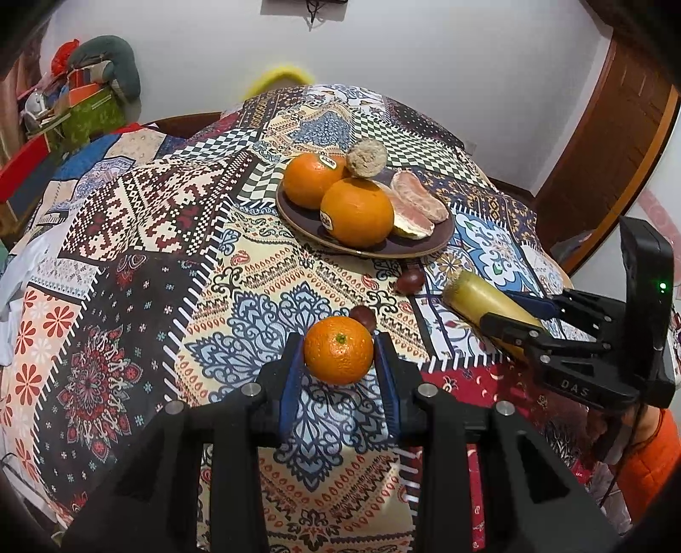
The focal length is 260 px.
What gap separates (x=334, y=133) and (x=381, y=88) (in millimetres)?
1154

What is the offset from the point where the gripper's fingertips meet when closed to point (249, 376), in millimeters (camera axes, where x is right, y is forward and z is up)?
(-55, 11, -26)

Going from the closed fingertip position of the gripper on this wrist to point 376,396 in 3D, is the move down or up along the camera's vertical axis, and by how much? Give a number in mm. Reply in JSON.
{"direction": "down", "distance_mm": 40}

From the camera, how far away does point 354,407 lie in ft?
0.460

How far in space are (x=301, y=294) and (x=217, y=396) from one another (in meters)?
0.098

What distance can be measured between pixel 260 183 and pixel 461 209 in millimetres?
253

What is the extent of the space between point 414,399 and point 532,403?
0.158 meters

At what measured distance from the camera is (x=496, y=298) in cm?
18.4

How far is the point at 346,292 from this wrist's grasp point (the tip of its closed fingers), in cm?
7.9

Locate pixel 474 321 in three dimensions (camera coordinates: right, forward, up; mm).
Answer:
(110, 194, -39)

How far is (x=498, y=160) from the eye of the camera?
1.608m

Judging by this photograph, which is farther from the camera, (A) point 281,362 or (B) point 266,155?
(B) point 266,155

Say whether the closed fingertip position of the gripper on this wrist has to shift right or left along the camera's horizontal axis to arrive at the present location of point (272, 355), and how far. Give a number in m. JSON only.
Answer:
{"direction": "left", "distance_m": 0.044}

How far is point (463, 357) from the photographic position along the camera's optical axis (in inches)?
6.90

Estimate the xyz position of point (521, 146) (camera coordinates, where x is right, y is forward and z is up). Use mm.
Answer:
(1380, 1485, 986)

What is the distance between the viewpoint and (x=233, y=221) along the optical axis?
211 millimetres

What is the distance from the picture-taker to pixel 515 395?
15.2 cm

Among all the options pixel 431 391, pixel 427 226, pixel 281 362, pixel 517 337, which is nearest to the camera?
pixel 431 391

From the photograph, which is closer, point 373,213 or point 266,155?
point 373,213

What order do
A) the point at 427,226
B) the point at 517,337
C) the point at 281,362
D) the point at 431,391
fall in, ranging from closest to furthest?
the point at 431,391 → the point at 281,362 → the point at 517,337 → the point at 427,226

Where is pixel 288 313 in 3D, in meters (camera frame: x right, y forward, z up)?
(-0.037, 0.180, -0.027)

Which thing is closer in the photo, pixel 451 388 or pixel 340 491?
pixel 340 491

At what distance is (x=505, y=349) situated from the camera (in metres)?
0.179

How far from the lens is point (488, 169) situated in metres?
1.684

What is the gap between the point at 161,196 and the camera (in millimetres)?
226

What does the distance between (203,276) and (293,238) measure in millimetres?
86

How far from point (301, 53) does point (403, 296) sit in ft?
4.546
